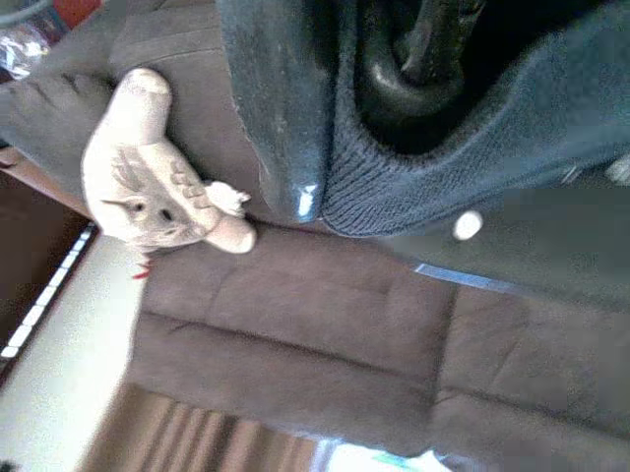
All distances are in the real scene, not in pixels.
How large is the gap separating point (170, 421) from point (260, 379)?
0.348m

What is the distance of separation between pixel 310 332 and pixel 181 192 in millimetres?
410

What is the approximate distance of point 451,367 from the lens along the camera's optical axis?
825 mm

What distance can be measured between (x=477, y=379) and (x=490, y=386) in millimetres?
27

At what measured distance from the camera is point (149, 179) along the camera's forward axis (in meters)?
0.693

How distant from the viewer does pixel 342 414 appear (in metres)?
0.844

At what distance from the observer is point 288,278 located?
2.906ft

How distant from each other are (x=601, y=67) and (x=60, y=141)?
0.765 meters

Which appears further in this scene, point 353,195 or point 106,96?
point 106,96

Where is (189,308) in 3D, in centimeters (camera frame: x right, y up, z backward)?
(-30.4, -16.2, -92.9)

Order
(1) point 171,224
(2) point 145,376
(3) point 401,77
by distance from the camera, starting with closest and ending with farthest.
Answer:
(3) point 401,77 → (1) point 171,224 → (2) point 145,376

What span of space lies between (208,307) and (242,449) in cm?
39.0

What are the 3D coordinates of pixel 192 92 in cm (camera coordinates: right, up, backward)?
(-20.2, 24.2, -63.2)

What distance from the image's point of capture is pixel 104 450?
100.5 cm

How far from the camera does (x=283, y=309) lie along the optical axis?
0.884m

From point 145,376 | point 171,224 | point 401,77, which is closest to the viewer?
point 401,77

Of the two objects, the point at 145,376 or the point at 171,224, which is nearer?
the point at 171,224

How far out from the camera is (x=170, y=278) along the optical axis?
3.090ft

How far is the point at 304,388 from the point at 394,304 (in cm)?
27.4

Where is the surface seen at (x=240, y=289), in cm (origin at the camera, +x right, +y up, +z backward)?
(-17.5, -11.3, -90.3)

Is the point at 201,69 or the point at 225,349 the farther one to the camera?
the point at 225,349

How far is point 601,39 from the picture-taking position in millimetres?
68

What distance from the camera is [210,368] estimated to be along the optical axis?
2.953ft
